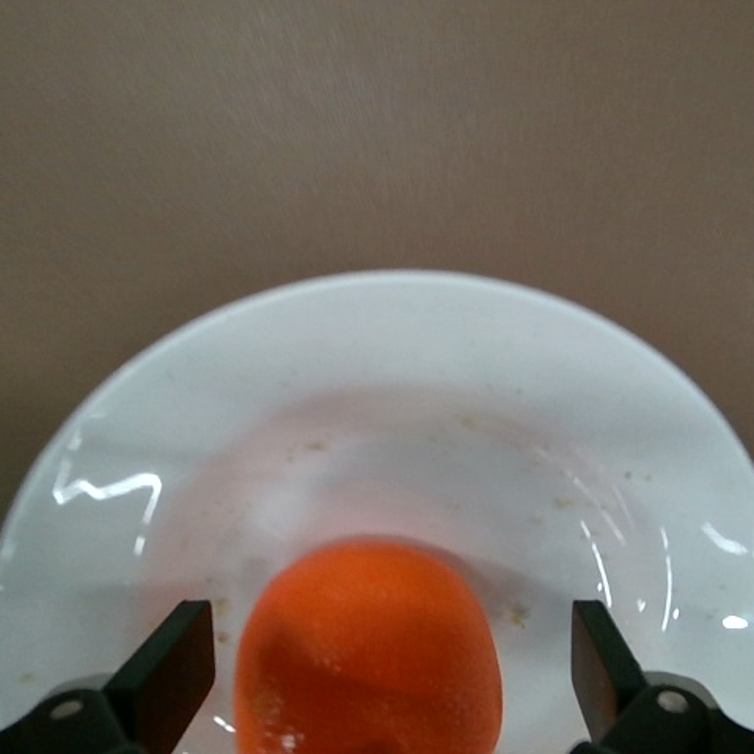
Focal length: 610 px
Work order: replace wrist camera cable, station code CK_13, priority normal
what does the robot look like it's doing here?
It looks like the gripper is lined up to grab the item in front of it, or has just let it go.
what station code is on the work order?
The station code is CK_13.
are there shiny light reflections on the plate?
yes, several bright glints
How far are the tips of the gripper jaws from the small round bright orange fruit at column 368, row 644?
0.8 inches
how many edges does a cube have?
12 edges
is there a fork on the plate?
No, there's no fork in view.
